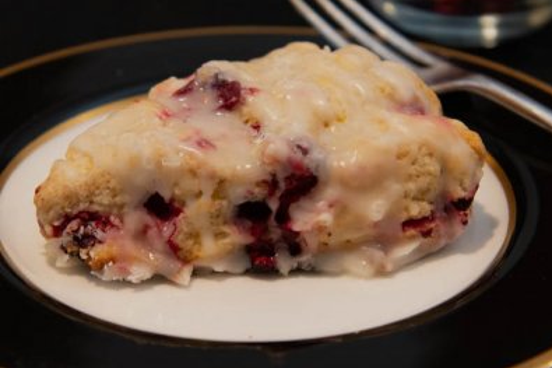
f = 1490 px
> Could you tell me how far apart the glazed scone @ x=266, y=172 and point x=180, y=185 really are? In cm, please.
1.9
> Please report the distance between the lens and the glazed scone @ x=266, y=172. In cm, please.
32.6
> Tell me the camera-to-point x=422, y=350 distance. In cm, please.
29.8
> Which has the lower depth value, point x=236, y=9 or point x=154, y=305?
point x=154, y=305
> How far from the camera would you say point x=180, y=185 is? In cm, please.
32.6
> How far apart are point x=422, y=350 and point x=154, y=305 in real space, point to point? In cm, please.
6.0
